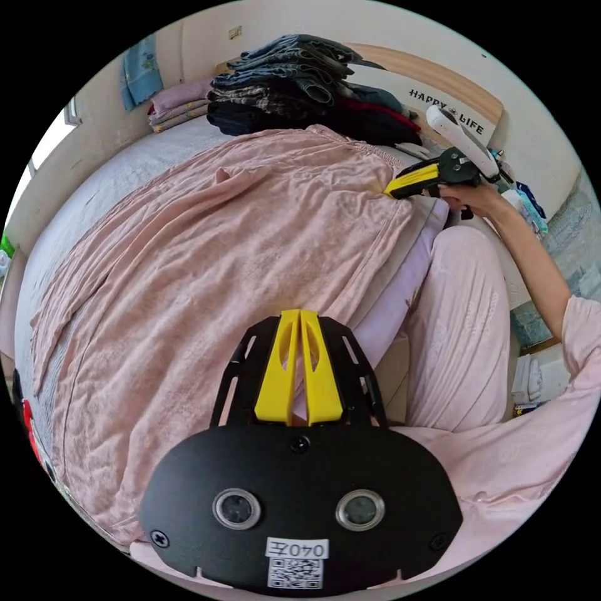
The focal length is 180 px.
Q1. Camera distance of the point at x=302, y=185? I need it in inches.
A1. 9.6 inches.

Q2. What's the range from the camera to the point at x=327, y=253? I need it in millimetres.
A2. 200 millimetres.

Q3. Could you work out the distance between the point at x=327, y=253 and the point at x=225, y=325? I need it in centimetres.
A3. 13.8 centimetres.

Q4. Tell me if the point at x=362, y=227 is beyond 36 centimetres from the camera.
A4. Nope.

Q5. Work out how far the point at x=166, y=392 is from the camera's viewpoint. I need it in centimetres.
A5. 12.7 centimetres.

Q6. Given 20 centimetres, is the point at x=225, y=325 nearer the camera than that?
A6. Yep.

